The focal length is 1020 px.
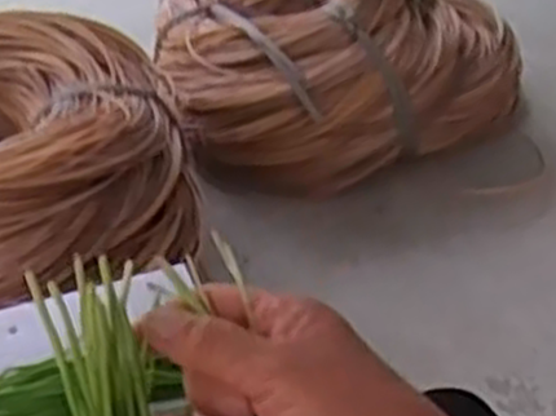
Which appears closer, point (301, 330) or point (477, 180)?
point (301, 330)

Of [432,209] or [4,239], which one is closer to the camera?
[4,239]

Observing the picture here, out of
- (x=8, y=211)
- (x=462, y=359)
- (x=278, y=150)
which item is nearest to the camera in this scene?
(x=8, y=211)

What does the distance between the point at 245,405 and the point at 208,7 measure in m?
1.352

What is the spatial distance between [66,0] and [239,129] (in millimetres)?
807

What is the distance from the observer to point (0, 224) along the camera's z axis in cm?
120.9

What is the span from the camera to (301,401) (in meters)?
0.367

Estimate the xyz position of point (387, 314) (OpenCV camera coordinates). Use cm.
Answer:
(15.1, 14.7, 140.6)

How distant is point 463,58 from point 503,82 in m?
0.077

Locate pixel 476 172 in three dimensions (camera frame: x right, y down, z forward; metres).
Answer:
(0.322, -0.058, 1.640)

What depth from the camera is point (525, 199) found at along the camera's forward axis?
1551 mm

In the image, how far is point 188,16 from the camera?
5.523ft

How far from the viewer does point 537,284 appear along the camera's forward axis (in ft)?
4.671

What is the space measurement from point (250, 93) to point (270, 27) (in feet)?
0.514

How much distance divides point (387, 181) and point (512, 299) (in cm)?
31.9

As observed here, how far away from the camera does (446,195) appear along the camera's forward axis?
1.580 m

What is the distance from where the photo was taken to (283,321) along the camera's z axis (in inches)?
15.82

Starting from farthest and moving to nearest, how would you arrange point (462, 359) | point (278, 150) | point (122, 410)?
point (278, 150) > point (462, 359) > point (122, 410)

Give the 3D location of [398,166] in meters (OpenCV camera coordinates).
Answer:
(0.201, -0.070, 1.689)

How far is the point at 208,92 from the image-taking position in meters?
1.574

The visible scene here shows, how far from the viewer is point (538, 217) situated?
1512 millimetres

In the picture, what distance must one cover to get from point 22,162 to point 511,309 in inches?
26.65

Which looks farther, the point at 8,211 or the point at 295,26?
the point at 295,26
